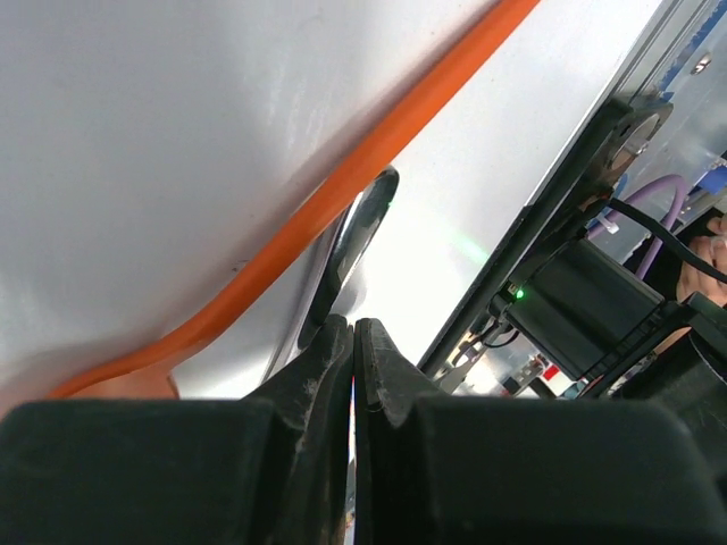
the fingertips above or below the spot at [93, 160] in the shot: below
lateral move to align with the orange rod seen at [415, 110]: 14 millimetres right
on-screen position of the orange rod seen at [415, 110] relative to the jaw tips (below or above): above
